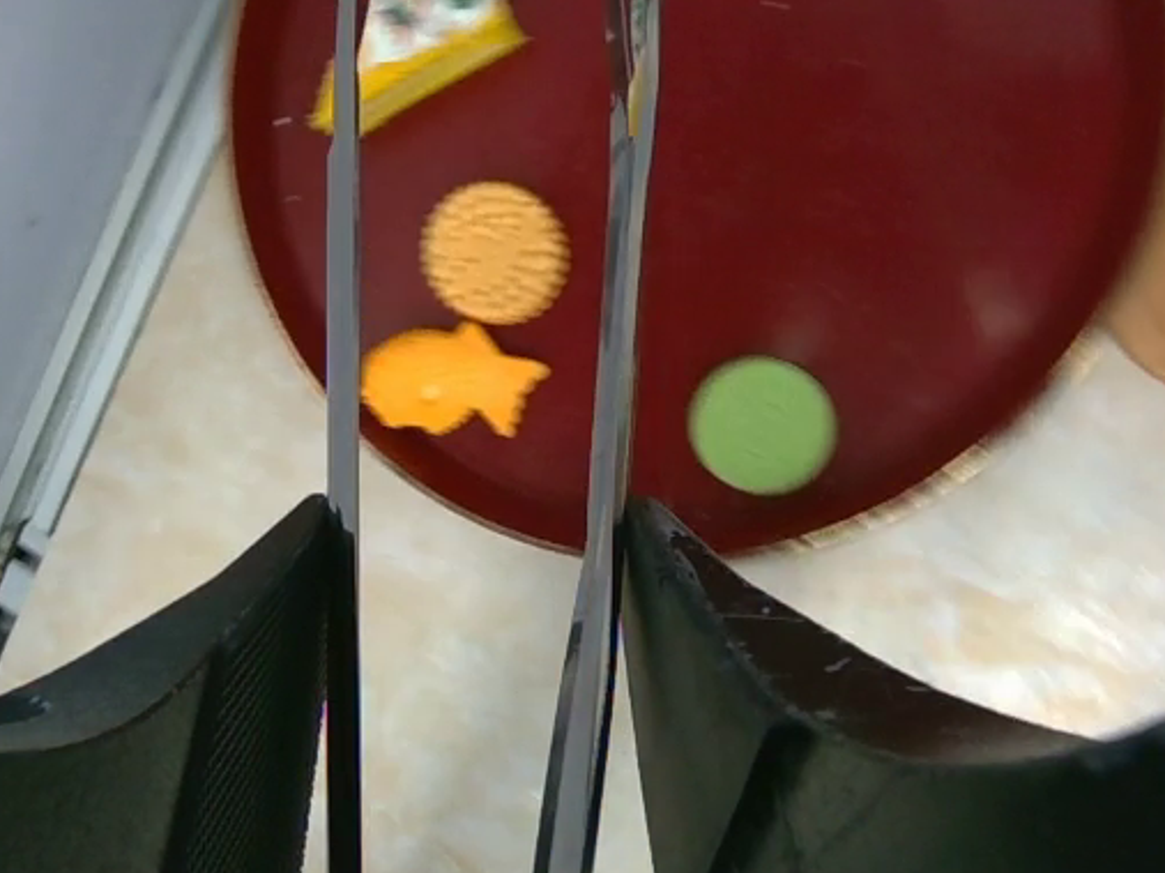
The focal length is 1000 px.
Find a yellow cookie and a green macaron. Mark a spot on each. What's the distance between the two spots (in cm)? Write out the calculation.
Yellow cookie: pixel (493, 233), depth ≈ 34.2 cm
Green macaron: pixel (765, 411), depth ≈ 33.0 cm
Difference in the image plane ≈ 10.8 cm
Depth difference = 34.2 - 33.0 = 1.2 cm
Total distance = sqrt(difference in the image plane^2 + depth difference^2) = sqrt(10.8^2 + 1.2^2) = 10.9 cm
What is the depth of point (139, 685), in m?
0.079
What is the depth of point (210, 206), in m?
0.381
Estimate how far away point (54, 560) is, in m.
0.406
